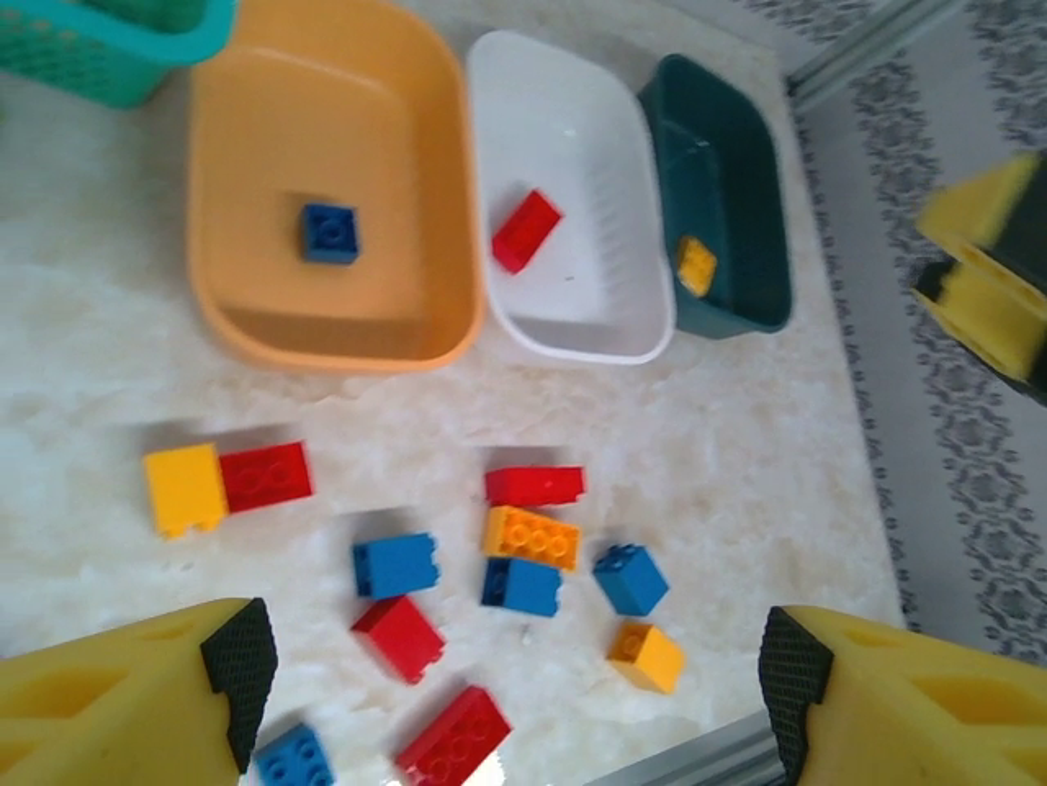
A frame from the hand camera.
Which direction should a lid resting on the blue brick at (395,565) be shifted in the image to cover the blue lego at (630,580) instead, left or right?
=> Right.
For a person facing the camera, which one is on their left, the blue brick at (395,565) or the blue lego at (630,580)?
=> The blue lego.
